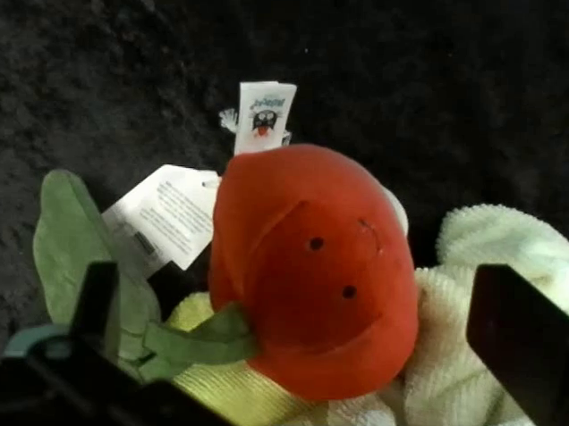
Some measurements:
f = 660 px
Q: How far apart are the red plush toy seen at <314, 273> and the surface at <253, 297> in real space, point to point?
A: about 2.2 cm
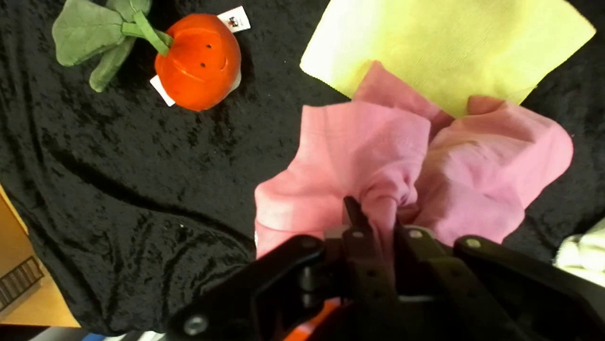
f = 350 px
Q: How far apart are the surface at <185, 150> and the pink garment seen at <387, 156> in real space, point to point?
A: about 30.0 cm
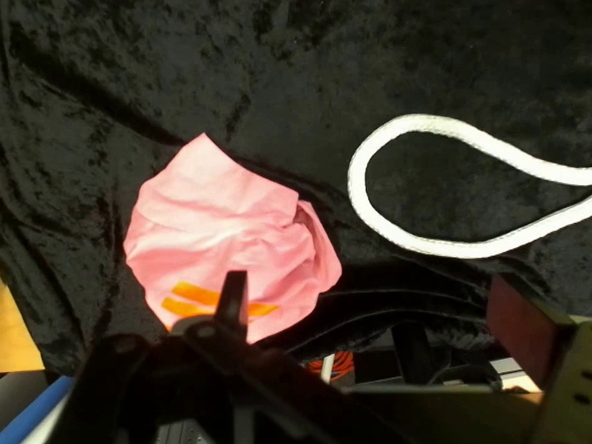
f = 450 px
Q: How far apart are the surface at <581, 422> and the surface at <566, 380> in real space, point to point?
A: about 1.4 cm
